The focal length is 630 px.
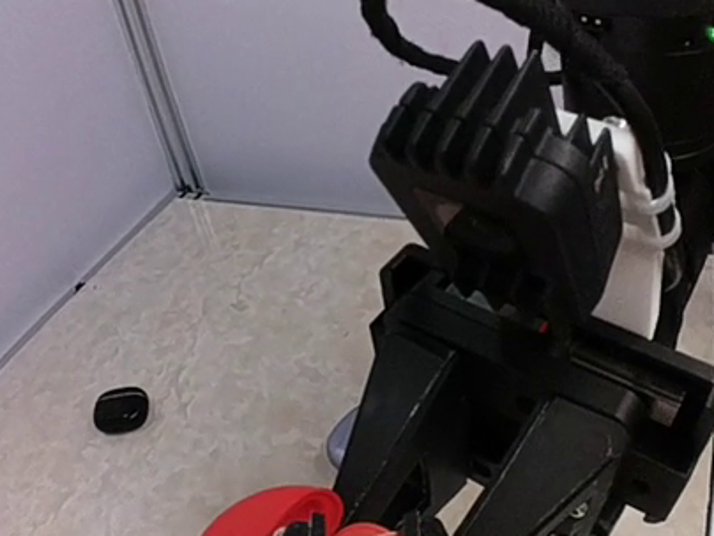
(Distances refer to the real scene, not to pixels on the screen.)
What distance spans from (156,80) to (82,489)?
577mm

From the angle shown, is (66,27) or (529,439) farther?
(66,27)

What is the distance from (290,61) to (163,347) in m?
0.378

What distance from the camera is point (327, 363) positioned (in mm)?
565

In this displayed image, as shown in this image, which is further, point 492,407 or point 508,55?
point 492,407

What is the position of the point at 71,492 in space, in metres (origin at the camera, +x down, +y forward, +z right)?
(0.199, 0.485, -0.248)

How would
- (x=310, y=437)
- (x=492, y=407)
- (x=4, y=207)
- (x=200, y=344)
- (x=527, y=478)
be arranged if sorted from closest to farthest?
(x=527, y=478)
(x=492, y=407)
(x=310, y=437)
(x=200, y=344)
(x=4, y=207)

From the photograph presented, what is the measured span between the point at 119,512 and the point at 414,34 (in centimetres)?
55.9

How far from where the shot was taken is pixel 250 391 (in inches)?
21.74

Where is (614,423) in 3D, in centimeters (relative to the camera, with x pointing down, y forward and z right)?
(3.5, 12.7, 5.6)

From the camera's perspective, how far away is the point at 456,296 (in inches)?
6.33

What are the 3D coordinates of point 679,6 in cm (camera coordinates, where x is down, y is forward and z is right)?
(-6.9, 14.2, 8.7)

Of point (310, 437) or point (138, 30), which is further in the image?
point (138, 30)

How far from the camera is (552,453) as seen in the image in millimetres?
128

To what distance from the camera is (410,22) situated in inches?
25.40

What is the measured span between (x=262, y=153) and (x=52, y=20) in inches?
13.45

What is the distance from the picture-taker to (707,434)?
0.131 meters

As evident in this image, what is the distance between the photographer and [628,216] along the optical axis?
11.9 cm

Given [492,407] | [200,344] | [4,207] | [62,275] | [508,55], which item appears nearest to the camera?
[508,55]

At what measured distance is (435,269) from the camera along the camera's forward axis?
0.170 metres

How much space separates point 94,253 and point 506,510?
0.781m

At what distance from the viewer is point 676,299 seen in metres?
0.169

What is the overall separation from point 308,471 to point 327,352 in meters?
0.131
